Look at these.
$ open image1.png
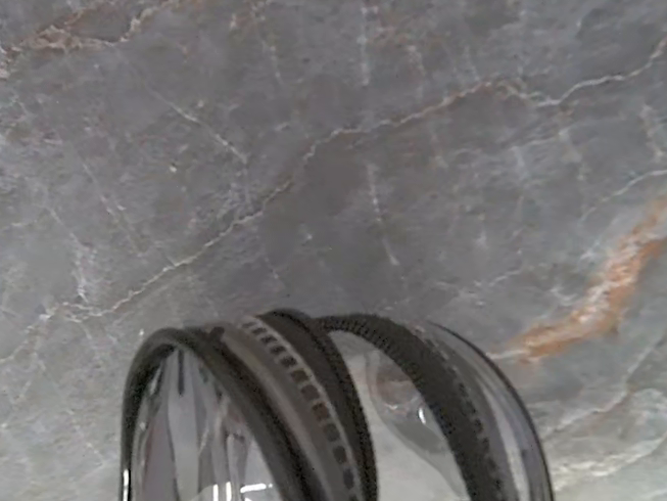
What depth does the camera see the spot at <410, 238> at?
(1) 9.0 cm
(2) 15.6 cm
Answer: (2) 15.6 cm
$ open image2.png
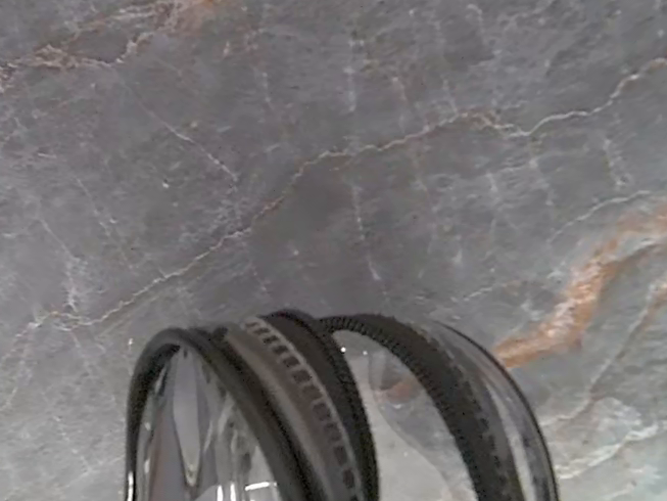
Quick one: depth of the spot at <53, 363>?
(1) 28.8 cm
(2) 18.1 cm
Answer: (2) 18.1 cm
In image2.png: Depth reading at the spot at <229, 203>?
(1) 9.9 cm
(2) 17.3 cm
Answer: (2) 17.3 cm
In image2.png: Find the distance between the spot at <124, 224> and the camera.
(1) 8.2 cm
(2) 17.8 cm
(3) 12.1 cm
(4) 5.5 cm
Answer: (2) 17.8 cm
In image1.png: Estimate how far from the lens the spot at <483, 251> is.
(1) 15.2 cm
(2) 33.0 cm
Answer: (1) 15.2 cm
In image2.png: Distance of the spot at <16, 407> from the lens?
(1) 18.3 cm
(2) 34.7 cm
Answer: (1) 18.3 cm
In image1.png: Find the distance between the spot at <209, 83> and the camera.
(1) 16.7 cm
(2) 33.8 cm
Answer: (1) 16.7 cm
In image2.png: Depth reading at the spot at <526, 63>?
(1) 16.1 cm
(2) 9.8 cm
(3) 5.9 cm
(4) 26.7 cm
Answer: (1) 16.1 cm
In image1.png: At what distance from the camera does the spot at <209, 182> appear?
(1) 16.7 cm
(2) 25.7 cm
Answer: (1) 16.7 cm
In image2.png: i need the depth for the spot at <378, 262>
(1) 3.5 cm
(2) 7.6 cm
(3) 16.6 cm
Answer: (3) 16.6 cm
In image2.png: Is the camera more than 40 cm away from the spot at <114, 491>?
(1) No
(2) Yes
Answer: (1) No
